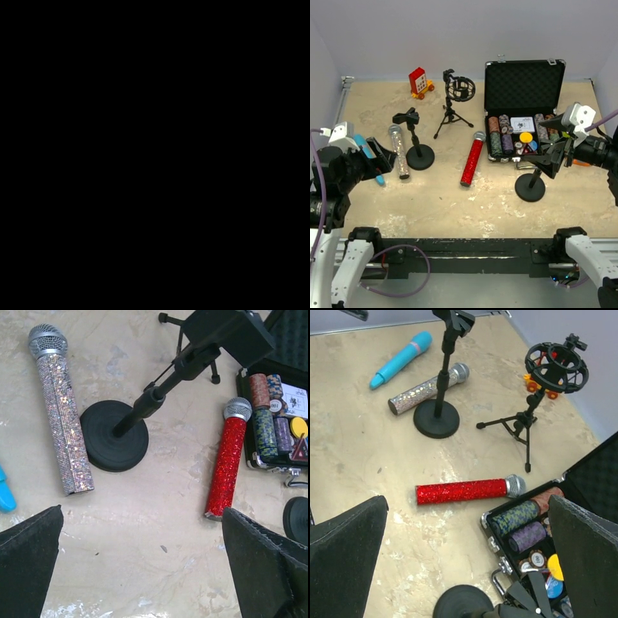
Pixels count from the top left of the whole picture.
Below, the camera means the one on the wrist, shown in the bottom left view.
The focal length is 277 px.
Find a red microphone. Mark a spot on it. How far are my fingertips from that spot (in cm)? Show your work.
Where the fingertips would meet: pixel (142, 511), depth ≈ 14.8 cm
Red microphone: pixel (226, 468), depth ≈ 46.3 cm
Ahead = object depth − fingertip depth = 46.3 − 14.8 = 31.5 cm
Right of the fingertips ≈ 12.4 cm
Down from the fingertips ≈ -2.1 cm
Total distance = √(ahead² + right² + down²) = √(31.5² + 12.4² + (-2.1)²) = 33.9 cm
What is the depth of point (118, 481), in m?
0.41
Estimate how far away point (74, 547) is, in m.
0.36
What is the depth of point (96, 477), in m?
0.39
